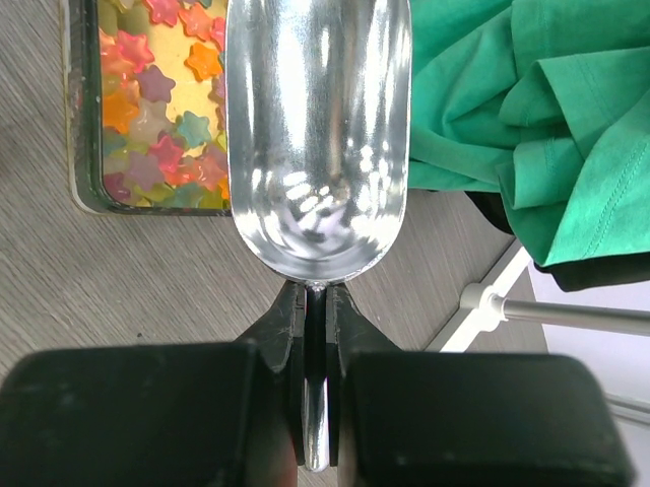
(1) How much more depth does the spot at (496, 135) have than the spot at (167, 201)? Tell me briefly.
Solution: Measured from the camera, the spot at (496, 135) sits behind the spot at (167, 201) by 6.7 cm.
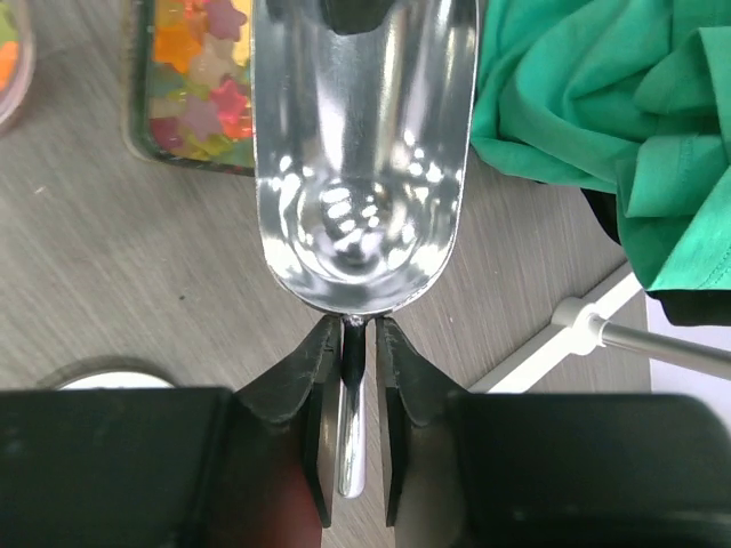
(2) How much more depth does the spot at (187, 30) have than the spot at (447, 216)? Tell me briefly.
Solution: Measured from the camera, the spot at (187, 30) sits behind the spot at (447, 216) by 7.3 cm.
